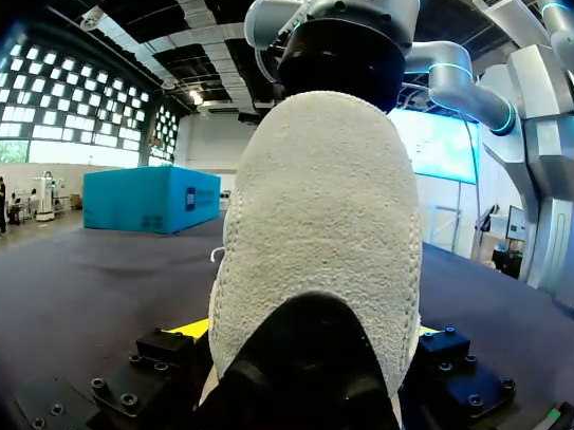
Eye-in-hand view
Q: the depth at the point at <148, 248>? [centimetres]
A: 30.2 centimetres.
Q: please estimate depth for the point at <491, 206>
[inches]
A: 82.7 inches.
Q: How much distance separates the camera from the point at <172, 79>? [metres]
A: 4.483 metres.
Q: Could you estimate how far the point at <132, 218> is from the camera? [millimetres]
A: 402 millimetres.
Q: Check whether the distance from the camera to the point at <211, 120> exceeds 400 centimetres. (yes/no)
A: Yes.
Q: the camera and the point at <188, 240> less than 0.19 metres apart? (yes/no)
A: No.
